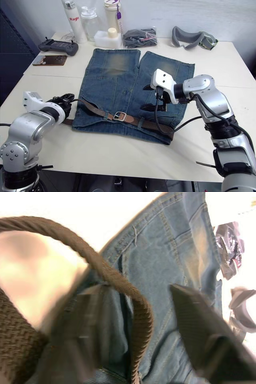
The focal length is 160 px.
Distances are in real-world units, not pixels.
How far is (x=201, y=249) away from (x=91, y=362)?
32.2 cm

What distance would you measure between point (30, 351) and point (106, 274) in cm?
7.1

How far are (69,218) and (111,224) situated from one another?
1.88 inches

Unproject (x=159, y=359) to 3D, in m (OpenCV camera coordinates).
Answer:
(0.048, 0.111, 0.242)

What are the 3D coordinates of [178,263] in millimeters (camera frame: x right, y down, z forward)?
(85, -40, 262)

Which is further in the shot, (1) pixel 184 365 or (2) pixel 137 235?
(1) pixel 184 365

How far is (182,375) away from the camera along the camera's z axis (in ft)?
0.942

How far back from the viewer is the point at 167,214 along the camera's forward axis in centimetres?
24.1

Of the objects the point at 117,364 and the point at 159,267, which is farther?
the point at 159,267

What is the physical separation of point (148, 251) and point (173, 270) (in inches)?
2.54

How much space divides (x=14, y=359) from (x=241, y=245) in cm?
58.4

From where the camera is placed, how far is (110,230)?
0.169 meters

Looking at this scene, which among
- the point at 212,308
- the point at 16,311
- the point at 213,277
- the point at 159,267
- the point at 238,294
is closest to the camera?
the point at 212,308

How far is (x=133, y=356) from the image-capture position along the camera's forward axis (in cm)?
15.7

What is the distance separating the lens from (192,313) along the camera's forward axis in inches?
2.82

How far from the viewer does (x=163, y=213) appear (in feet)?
0.769

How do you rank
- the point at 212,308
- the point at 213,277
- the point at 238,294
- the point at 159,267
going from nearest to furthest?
the point at 212,308 → the point at 159,267 → the point at 213,277 → the point at 238,294

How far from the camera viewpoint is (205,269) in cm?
34.1

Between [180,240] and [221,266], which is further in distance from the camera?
[221,266]

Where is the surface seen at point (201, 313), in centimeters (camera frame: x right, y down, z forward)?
(3.1, 1.1, 6.6)

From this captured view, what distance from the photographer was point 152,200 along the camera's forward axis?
220 millimetres

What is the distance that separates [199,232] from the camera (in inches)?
12.40

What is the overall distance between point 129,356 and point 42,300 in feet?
0.330
